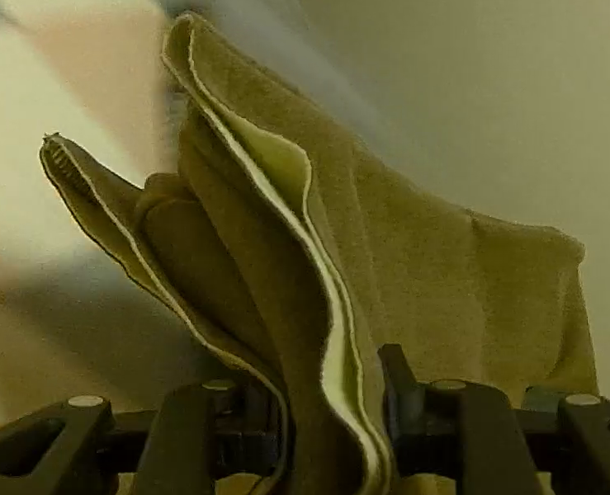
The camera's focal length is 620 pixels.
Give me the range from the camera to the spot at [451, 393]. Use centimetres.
9.8 centimetres
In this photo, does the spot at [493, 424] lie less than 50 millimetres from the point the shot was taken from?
No
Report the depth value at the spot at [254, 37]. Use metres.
0.421 metres
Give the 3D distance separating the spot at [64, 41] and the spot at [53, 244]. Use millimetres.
117 millimetres
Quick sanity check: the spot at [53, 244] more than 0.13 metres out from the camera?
Yes
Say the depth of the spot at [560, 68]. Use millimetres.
1246 millimetres
